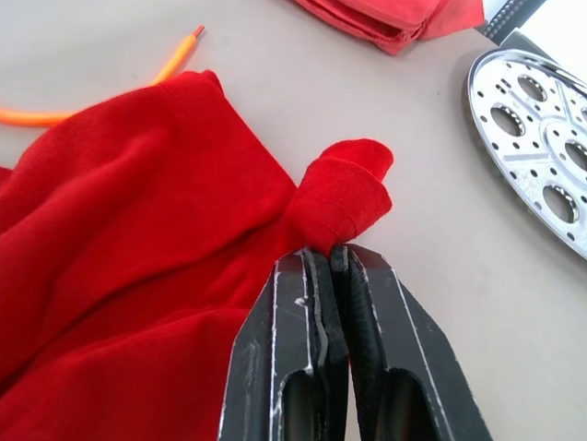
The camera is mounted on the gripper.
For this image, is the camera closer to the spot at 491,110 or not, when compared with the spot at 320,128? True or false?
false
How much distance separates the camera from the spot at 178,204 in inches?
5.5
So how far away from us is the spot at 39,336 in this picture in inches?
4.2
